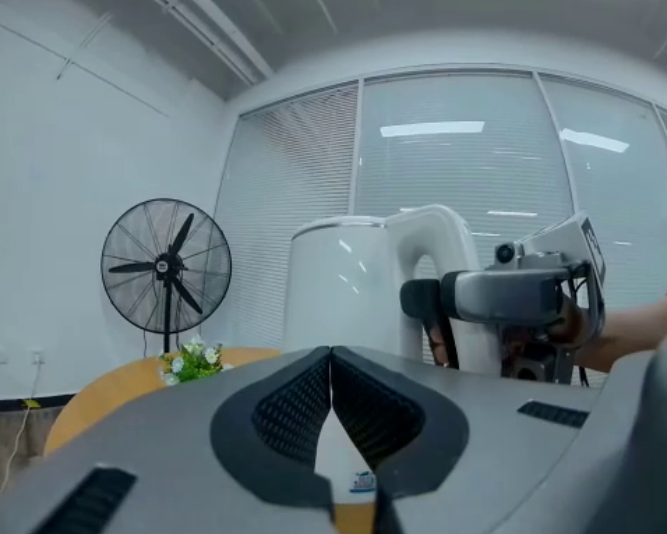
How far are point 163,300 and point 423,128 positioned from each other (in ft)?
5.943

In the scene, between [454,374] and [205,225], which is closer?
[454,374]

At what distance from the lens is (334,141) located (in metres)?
1.155

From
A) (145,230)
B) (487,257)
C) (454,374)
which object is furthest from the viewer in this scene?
(145,230)

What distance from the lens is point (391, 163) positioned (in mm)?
1018

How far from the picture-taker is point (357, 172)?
42.57 inches

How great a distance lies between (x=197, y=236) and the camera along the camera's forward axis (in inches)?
43.82

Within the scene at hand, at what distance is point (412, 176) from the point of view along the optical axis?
3.200ft

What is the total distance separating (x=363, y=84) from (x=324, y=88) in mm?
289

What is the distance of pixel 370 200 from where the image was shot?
41.30 inches

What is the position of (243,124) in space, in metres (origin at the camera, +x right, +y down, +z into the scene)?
(-0.775, -1.215, 1.483)

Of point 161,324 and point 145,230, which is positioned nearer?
point 145,230

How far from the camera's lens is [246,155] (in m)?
1.423

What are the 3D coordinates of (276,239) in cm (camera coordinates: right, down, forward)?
(-34.5, -16.8, 125.0)

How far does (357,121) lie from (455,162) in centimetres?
61.8

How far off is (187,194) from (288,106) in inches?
41.49

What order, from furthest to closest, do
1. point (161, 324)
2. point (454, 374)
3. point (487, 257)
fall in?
point (161, 324) > point (487, 257) > point (454, 374)

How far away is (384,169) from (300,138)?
2.098 feet

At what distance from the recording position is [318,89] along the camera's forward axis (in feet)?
3.928

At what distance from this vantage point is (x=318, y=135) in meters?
1.198

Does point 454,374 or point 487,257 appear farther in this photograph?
point 487,257

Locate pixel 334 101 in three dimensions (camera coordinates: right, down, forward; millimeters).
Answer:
(12, -1122, 1177)

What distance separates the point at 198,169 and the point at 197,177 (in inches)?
3.06
